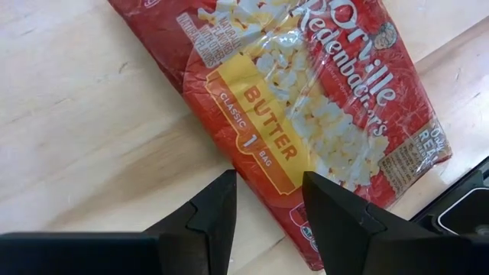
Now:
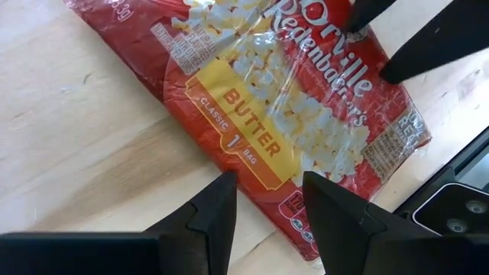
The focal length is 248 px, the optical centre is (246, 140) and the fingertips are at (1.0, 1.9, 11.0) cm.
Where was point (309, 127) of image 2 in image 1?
[327, 133]
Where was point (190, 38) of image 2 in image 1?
[215, 31]
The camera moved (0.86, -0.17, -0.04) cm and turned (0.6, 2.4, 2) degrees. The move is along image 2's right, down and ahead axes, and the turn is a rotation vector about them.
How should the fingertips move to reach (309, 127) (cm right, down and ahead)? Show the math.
In image 1: (327, 133)
Lens distortion: small
Corrected for the turn = (327, 133) rotated by (-0.6, -2.4, -2) degrees = (315, 133)
Parallax in x = 315 − 309 = 6 px, too small to triangulate
Depth ≈ 11.8 cm
Right of the camera = (x − centre x) × depth / focal length = (309 − 246) × 11.8 / 248 = 3.0 cm
Down from the camera = (y − centre y) × depth / focal length = (127 − 140) × 11.8 / 248 = -0.6 cm
Offset = (right, down, depth) − fingertips = (3.0, -0.6, 11.8) − (1.0, 1.9, 11.0) = (2.0, -2.5, 0.8) cm
Between the fingers? no
